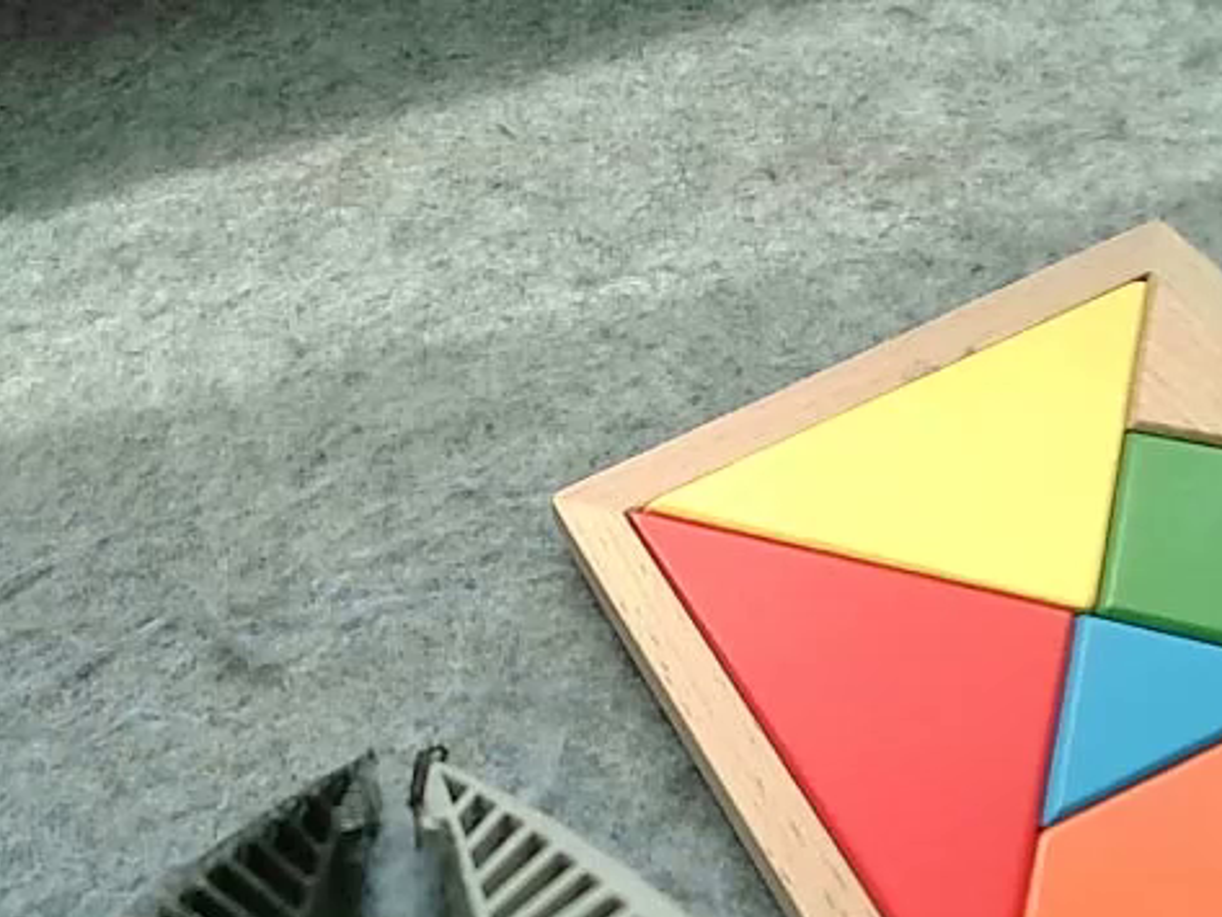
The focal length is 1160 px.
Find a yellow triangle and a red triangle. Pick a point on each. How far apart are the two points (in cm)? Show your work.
Yellow triangle: pixel (970, 476), depth ~ 18.6 cm
Red triangle: pixel (900, 690), depth ~ 17.1 cm
Difference in the image plane ~ 3.7 cm
Depth difference = 18.6 - 17.1 = 1.5 cm
Straight-line distance = sqrt(difference in the image plane**2 + depth difference**2) = sqrt(3.7**2 + 1.5**2) = 4.0 cm
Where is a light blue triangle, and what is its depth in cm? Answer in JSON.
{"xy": [1153, 696], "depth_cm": 16.3}
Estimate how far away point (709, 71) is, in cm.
25.7
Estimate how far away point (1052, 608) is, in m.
0.173
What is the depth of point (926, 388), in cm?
19.7
